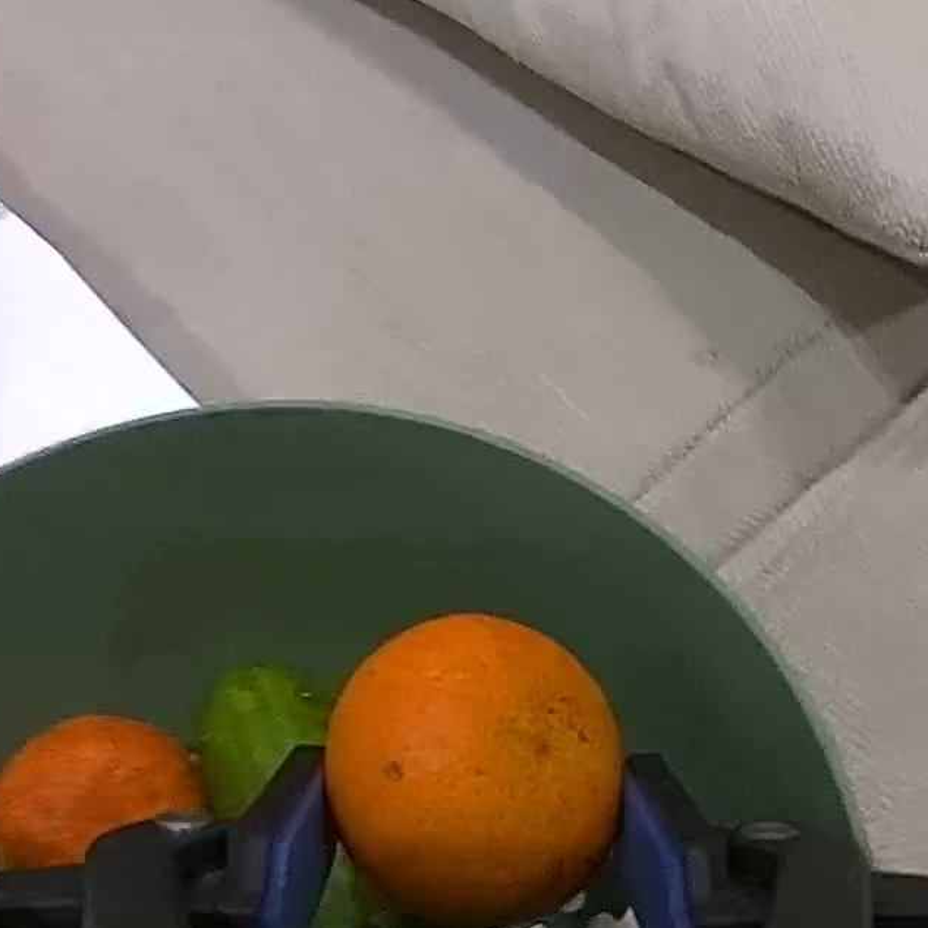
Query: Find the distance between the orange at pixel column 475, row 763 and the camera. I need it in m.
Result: 0.119
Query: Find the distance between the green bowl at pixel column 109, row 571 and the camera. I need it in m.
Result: 0.203
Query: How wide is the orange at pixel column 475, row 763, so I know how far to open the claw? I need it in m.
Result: 0.035
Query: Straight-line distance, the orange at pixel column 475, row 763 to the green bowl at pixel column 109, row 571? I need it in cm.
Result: 11.2
